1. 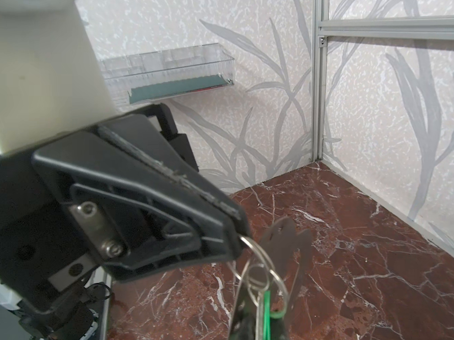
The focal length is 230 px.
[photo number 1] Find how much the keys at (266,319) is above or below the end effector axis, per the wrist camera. Offset is 1.2 centimetres up.
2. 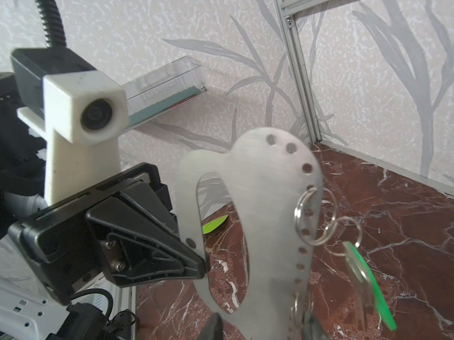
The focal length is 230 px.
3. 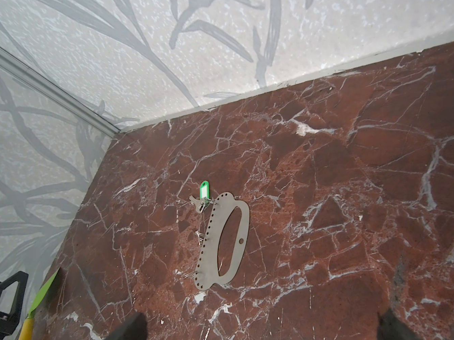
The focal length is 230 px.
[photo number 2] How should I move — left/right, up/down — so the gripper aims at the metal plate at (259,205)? Slide 0.2 centimetres to the right and 3.4 centimetres up.
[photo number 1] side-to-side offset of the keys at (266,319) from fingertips Around 0.4 centimetres to the right.
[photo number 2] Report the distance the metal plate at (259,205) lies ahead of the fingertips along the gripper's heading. That'd be 3.1 centimetres.
